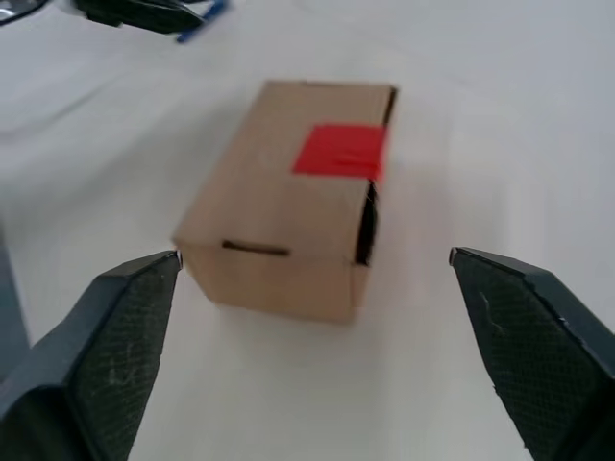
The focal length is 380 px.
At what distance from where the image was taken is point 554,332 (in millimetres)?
62

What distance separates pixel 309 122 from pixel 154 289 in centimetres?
18.0

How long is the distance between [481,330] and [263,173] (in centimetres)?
15.0

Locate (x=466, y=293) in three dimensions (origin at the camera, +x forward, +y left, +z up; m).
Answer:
(0.094, -0.042, -0.016)

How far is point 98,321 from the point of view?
0.061 meters

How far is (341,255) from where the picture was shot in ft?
0.534

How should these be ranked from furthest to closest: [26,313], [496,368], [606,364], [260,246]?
[26,313]
[260,246]
[496,368]
[606,364]

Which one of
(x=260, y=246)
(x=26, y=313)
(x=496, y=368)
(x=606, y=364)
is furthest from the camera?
(x=26, y=313)

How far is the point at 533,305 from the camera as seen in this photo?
67mm

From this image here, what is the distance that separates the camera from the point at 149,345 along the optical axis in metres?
0.077

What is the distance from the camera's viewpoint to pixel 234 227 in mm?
184

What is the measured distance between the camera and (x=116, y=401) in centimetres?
6.3

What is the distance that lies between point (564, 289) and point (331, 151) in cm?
15.9

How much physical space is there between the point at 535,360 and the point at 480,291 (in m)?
0.022

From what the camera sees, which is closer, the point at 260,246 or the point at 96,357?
the point at 96,357

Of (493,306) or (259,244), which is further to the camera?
(259,244)

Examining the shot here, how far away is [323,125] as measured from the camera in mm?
233

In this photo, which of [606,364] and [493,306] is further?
[493,306]

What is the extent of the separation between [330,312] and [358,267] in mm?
40

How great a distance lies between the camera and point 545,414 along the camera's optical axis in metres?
0.064

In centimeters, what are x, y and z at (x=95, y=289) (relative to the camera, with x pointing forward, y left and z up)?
(6.9, 3.8, -1.1)

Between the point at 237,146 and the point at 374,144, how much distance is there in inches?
3.23

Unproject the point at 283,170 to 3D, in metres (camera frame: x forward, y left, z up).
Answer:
(0.210, 0.009, 0.034)
